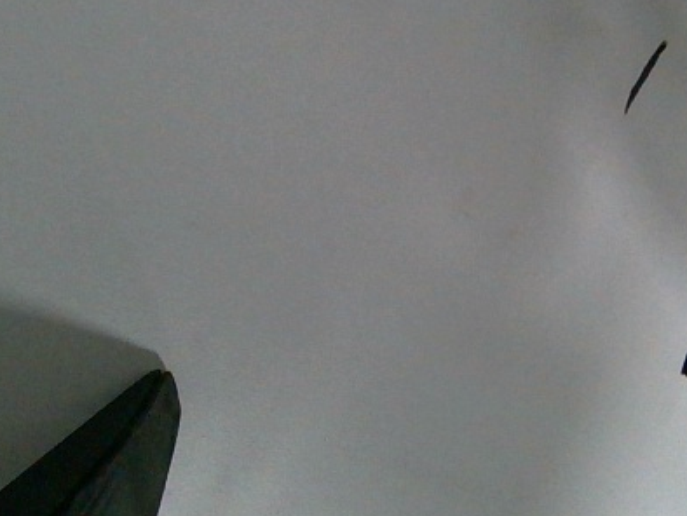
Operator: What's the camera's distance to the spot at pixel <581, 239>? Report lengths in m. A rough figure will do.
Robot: Close to 0.17 meters.
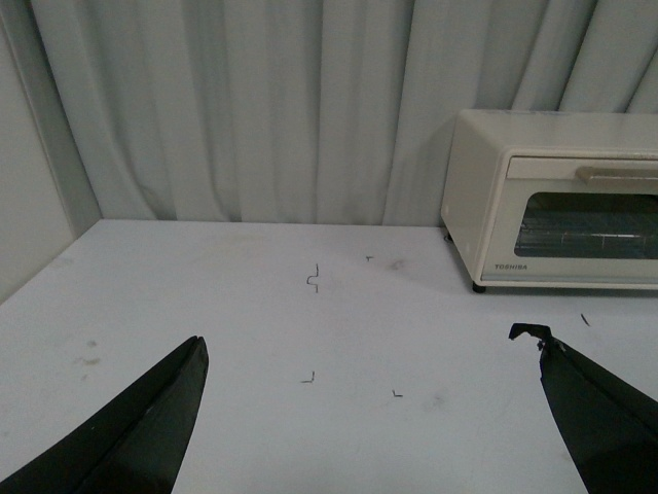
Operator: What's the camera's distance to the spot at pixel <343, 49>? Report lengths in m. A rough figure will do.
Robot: Close to 0.54 meters.
